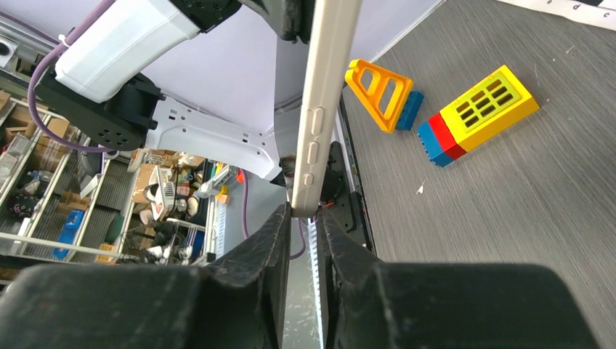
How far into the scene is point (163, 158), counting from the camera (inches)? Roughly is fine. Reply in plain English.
Point (163, 158) sits 127 inches from the camera.
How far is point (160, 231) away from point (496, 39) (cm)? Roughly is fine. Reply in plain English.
The 3D distance between point (160, 231) and point (496, 39) comes to 277 centimetres.
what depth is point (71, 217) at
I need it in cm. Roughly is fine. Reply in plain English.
Point (71, 217) lies at roughly 323 centimetres from the camera.
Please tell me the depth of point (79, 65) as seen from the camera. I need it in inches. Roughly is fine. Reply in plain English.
Looking through the camera, point (79, 65) is about 12 inches away.
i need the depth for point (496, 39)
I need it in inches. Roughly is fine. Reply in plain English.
The distance between the lens and point (496, 39) is 18 inches.
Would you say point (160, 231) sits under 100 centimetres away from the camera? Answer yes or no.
No
